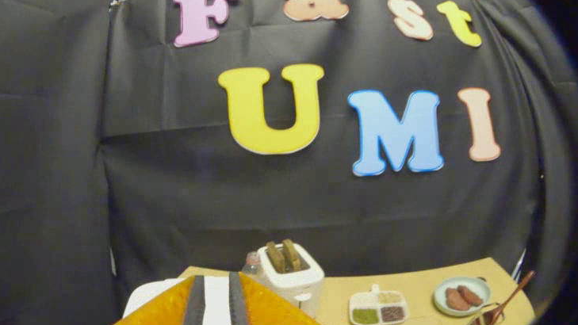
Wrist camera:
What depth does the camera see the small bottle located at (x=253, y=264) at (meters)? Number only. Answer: 0.571
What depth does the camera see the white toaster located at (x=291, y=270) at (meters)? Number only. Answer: 0.584
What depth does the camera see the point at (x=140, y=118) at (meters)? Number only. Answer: 0.855
